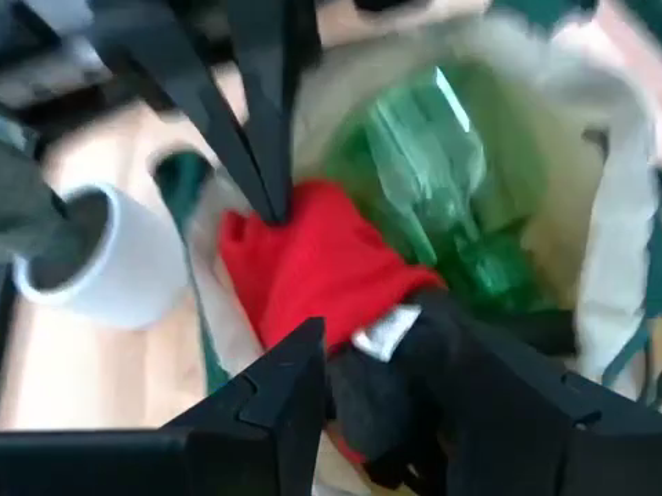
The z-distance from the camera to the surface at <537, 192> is 15.9 cm.
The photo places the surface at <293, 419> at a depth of 6.9 cm.
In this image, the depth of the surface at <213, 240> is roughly 16.7 cm.
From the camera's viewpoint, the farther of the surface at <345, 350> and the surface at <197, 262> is the surface at <197, 262>.
